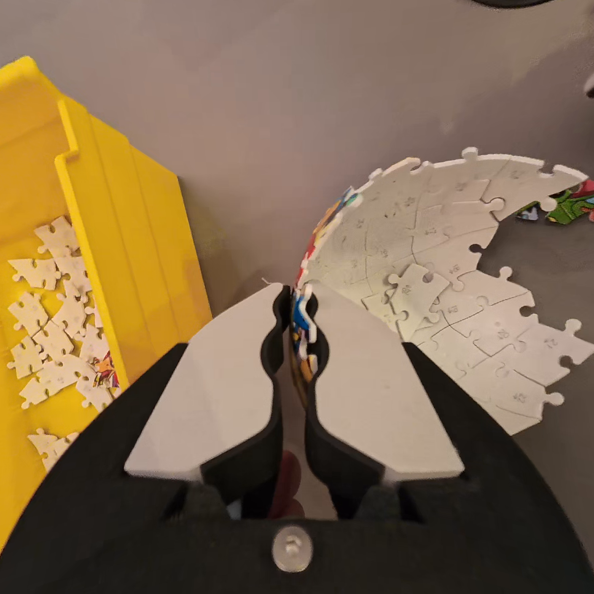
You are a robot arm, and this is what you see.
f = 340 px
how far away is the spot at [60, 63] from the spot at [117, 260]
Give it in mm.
197 mm or so.

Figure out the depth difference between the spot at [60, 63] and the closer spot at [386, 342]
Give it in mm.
Estimated 148 mm.

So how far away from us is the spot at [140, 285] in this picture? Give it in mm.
Its depth is about 153 mm.

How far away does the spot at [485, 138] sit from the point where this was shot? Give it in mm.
Around 182 mm.

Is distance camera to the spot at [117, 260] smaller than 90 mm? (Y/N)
N.

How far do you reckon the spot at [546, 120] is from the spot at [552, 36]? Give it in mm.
The distance is about 38 mm.

